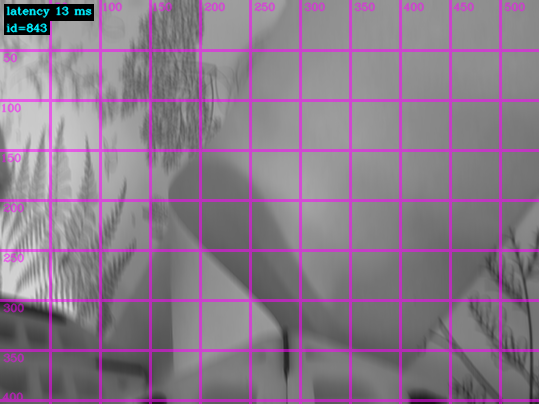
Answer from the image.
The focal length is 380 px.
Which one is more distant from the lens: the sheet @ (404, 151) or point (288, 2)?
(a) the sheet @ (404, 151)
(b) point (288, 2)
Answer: b
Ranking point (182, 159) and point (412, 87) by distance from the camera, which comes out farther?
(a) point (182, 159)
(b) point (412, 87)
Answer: a
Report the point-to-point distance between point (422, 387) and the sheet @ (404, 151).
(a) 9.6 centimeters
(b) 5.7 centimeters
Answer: b
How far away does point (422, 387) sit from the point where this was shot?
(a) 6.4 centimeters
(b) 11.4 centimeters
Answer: a
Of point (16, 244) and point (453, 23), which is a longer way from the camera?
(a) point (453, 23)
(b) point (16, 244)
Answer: b
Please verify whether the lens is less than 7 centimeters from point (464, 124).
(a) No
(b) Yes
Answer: a
